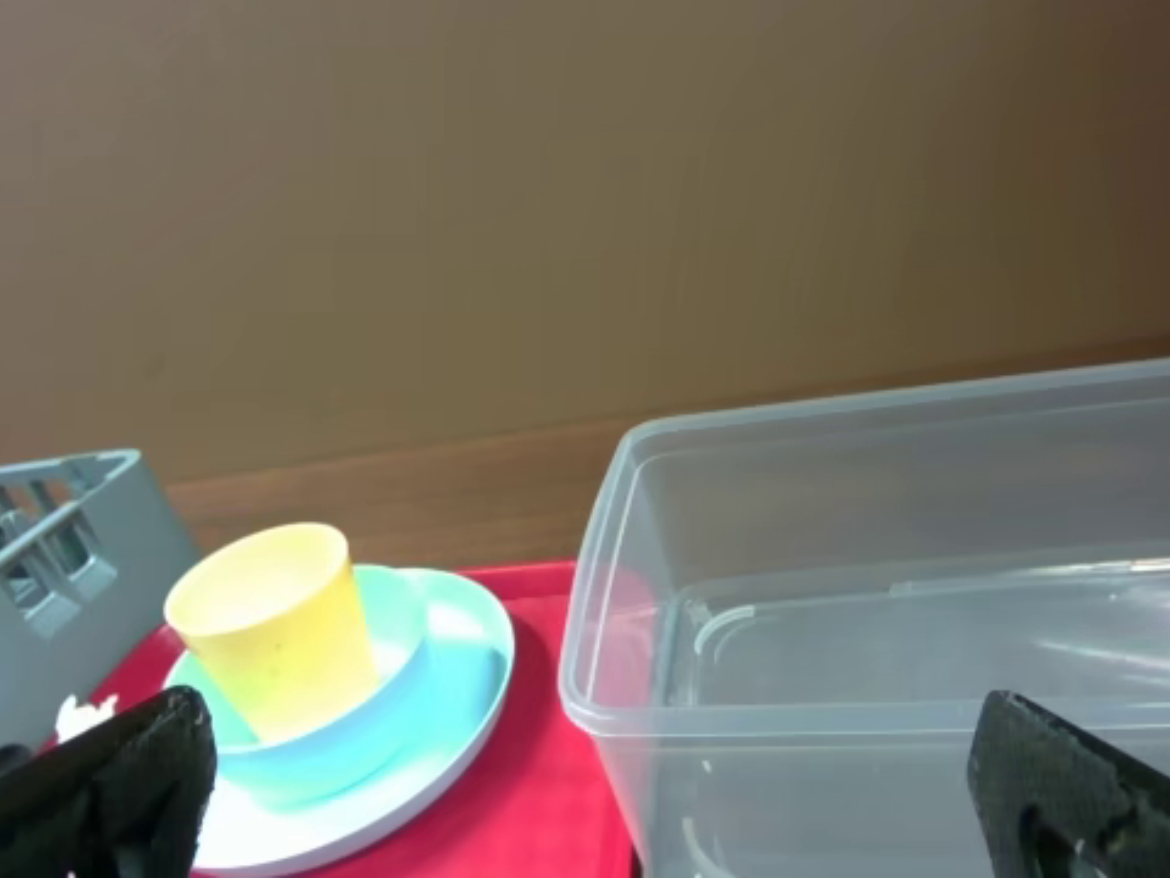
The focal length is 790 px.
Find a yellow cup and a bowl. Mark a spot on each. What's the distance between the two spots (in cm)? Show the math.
Yellow cup: at (266, 618), depth ≈ 29.8 cm
Bowl: at (293, 769), depth ≈ 30.1 cm
Offset in the image plane ≈ 5.9 cm
Depth offset = 30.1 − 29.8 = 0.3 cm
Distance = √(offset in the image plane² + depth offset²) = √(5.9² + 0.3²) = 5.9 cm
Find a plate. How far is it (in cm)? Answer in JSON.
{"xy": [262, 840], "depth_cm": 30.5}
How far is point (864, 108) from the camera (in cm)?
52.3
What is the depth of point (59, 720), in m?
0.392
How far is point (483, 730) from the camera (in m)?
0.320
